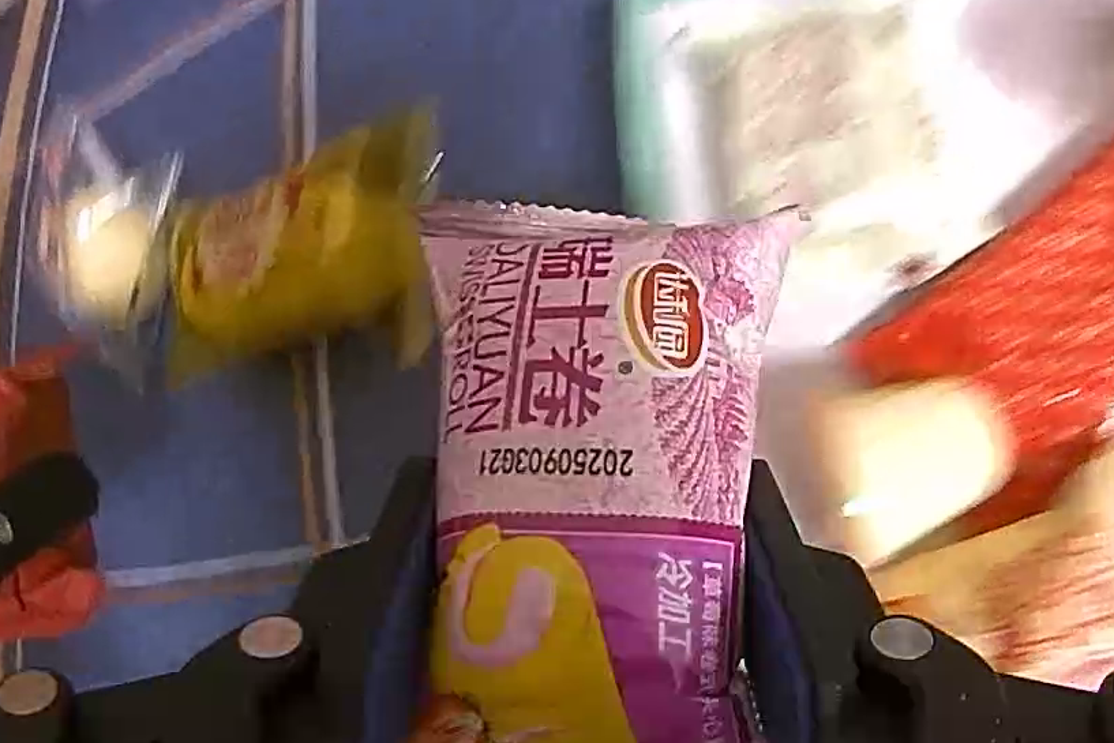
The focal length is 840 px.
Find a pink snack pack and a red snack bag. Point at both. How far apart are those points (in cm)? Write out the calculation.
Pink snack pack: at (601, 346), depth ≈ 10.1 cm
Red snack bag: at (1087, 297), depth ≈ 16.5 cm
Offset across the image ≈ 11.3 cm
Depth offset = 16.5 - 10.1 = 6.4 cm
Distance = √(offset across the image² + depth offset²) = √(11.3² + 6.4²) = 13.0 cm
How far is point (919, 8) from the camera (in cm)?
21.1
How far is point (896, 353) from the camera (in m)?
0.185
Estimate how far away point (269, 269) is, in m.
0.220
